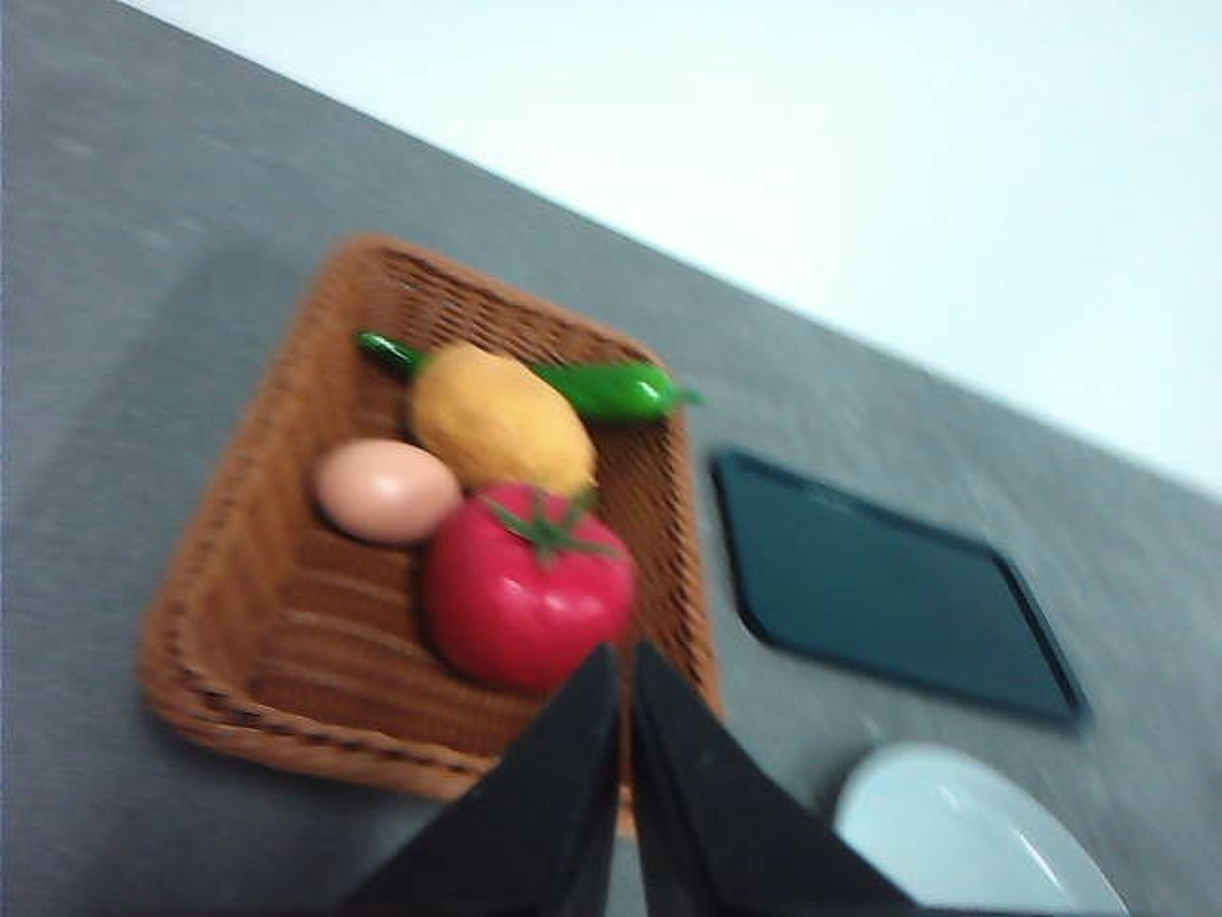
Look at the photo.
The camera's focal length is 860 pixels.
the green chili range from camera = 45.3 cm
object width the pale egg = 5.9 cm
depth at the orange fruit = 39.0 cm
